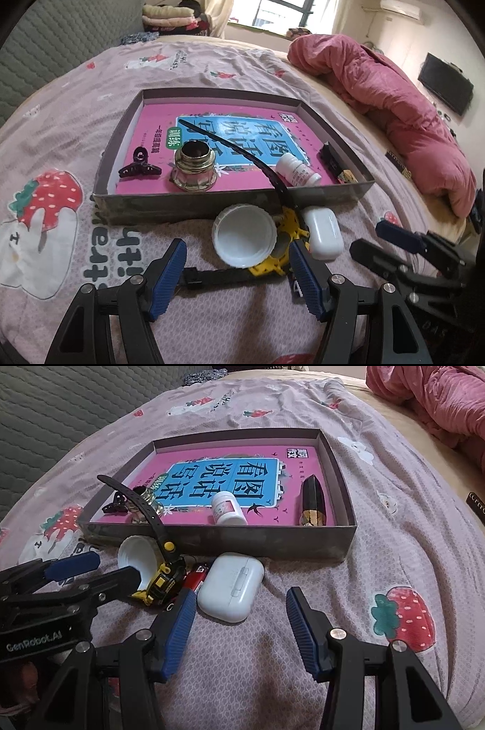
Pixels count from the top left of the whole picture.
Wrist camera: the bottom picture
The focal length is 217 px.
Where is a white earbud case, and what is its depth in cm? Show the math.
Pixel: (232, 587)
Opposite edges: (217, 620), (241, 554)
Span in pixels = sqrt((241 - 217)^2 + (620 - 554)^2) = 70 px
Real span ≈ 5.7 cm
Distance = focal length * real span / span in pixels = 217 * 5.7 / 70 = 17.7 cm
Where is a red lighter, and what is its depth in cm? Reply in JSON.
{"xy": [197, 576], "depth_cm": 17.9}
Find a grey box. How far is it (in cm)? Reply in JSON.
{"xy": [347, 508], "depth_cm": 17.7}
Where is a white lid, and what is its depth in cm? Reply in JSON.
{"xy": [137, 560], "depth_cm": 18.6}
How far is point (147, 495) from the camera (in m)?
0.22
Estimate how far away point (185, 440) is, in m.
0.35
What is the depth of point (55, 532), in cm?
24.9
